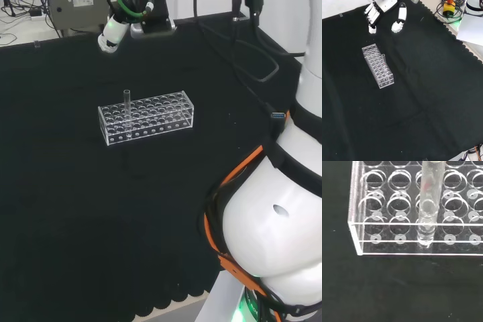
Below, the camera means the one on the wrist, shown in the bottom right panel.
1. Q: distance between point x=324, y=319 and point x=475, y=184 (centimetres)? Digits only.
18.5
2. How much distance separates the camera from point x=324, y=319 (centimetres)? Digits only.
38.7
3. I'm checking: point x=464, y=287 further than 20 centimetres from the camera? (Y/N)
Y.
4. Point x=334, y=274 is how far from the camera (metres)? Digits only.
0.404
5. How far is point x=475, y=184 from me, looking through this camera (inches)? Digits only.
15.7
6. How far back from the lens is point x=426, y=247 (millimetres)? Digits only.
411
